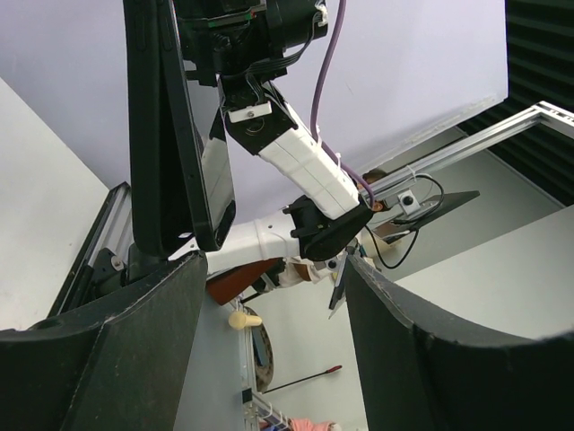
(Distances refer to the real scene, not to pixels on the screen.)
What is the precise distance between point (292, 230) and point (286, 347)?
233.2 centimetres

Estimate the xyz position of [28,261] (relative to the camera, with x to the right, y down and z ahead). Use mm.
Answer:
(-346, 57, 470)

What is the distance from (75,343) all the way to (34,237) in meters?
0.539

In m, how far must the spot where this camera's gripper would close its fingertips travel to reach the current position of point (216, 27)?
0.159

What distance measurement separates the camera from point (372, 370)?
0.330 ft

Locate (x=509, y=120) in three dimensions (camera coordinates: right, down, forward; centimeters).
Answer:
(51.0, -22.4, 79.2)

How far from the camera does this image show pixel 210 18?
0.211 metres

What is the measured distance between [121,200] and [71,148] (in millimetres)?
140

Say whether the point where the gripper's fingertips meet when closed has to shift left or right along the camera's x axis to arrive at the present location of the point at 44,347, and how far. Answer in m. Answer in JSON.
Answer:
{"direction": "left", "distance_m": 0.032}

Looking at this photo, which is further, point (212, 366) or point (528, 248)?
point (528, 248)

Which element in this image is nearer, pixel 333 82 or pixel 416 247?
pixel 333 82

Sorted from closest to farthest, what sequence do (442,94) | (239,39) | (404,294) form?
(404,294) → (239,39) → (442,94)

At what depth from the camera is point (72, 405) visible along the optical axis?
6.4 centimetres

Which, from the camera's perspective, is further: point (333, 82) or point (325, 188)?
point (333, 82)

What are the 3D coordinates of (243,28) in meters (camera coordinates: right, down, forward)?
(-0.033, -0.152, 0.279)

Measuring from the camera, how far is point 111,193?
0.726 m

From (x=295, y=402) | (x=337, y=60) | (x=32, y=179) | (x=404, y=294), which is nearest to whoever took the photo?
(x=404, y=294)

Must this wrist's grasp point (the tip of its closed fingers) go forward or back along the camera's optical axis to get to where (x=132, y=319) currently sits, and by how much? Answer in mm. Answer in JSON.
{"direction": "back", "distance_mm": 67}

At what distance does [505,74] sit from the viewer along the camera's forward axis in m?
0.847

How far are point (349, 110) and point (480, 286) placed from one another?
6.852ft

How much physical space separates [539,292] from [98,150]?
2563 mm

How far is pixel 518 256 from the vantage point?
7.971 feet

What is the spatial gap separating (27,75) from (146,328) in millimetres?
737

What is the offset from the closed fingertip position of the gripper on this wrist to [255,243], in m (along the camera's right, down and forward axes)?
(-0.039, 0.019, 0.372)

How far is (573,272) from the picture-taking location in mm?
2212

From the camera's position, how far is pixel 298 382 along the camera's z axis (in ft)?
7.982

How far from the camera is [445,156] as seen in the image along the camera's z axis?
811 millimetres
